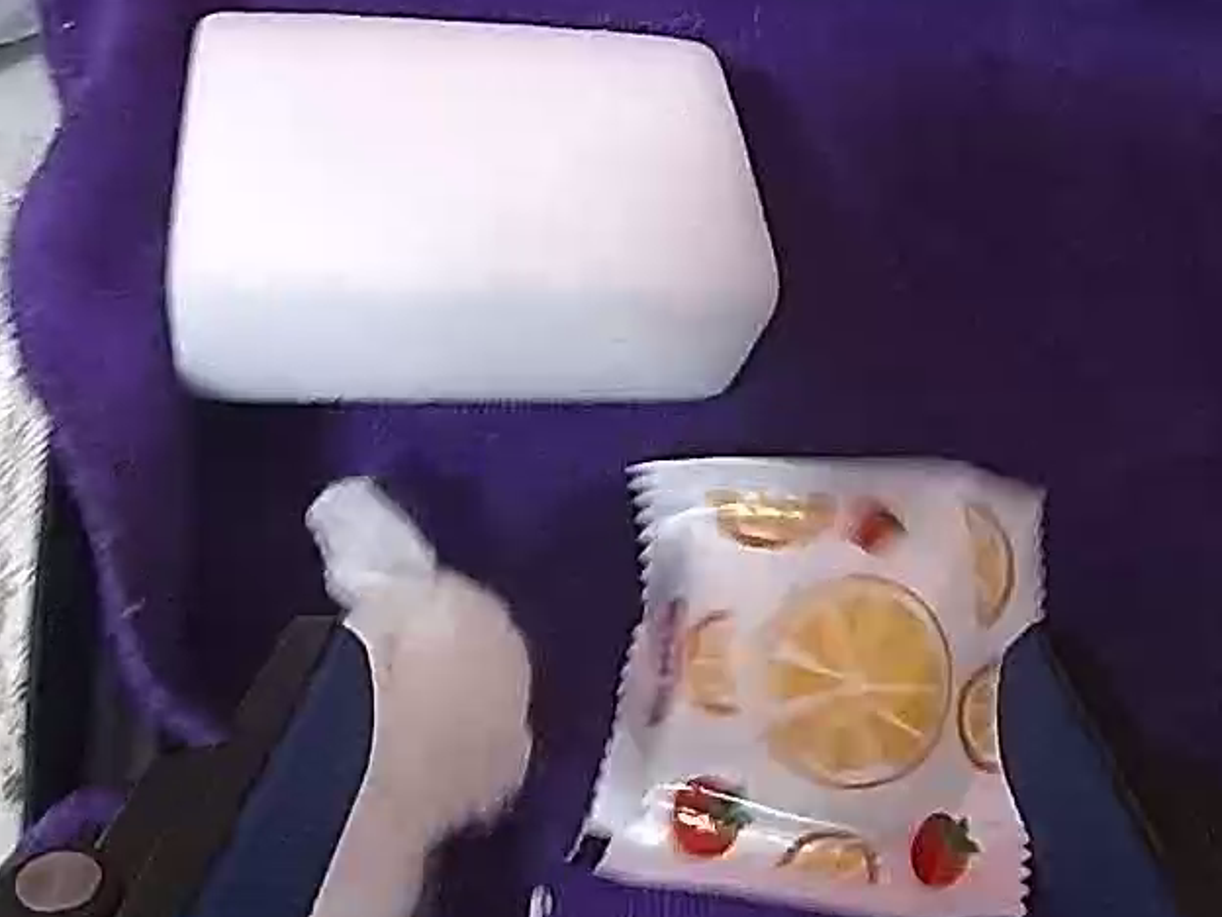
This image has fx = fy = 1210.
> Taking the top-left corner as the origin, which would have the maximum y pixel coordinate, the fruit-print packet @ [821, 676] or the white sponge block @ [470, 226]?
The fruit-print packet.
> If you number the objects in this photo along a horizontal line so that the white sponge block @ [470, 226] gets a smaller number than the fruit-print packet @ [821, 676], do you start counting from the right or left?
Left.
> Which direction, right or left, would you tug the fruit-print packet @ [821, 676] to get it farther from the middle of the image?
Right.
